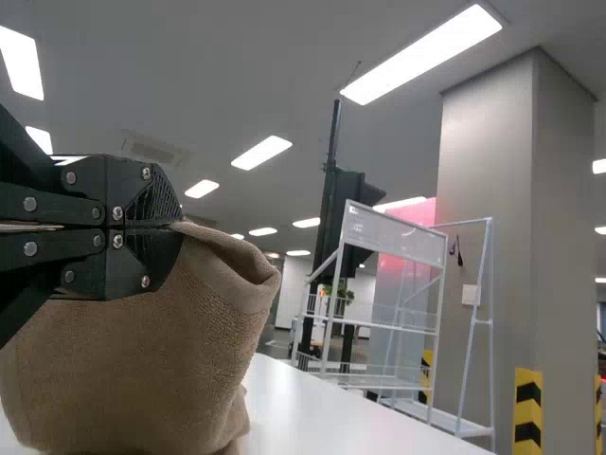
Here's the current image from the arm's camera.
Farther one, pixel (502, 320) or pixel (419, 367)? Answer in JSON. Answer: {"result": "pixel (419, 367)"}
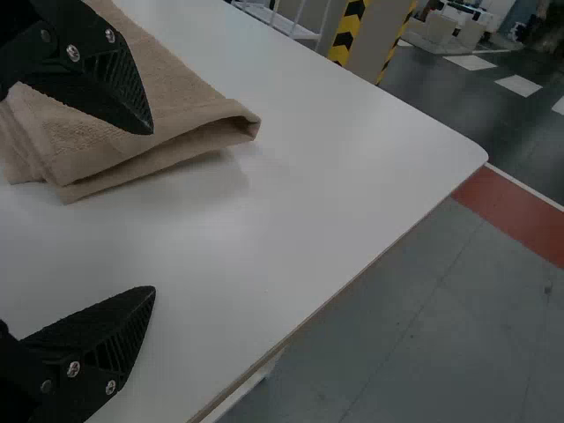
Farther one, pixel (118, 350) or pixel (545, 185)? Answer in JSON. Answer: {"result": "pixel (545, 185)"}
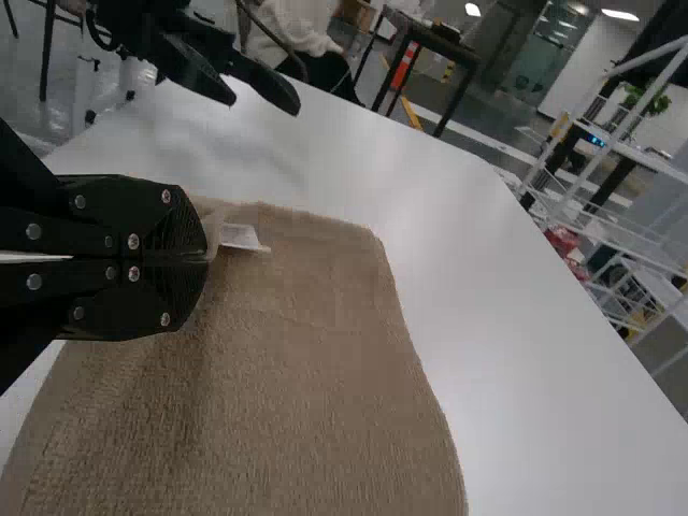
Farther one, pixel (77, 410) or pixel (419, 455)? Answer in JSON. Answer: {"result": "pixel (419, 455)"}
